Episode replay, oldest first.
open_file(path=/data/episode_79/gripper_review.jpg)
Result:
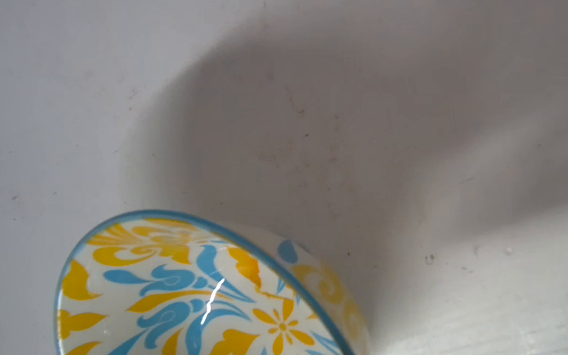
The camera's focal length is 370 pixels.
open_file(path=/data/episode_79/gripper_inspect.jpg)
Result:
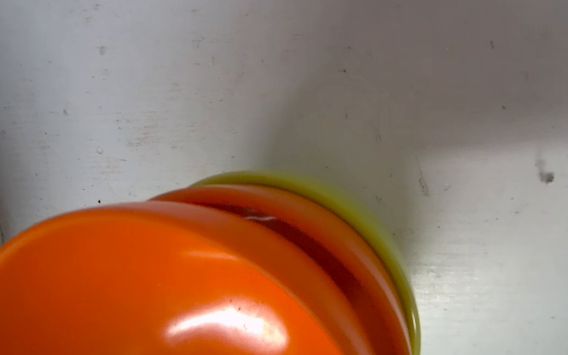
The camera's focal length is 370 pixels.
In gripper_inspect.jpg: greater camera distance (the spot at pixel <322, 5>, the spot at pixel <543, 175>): the spot at pixel <322, 5>
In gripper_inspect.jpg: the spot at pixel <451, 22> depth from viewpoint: 141mm
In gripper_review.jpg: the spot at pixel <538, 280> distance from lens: 107mm
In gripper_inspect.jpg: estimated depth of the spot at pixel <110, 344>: 133mm
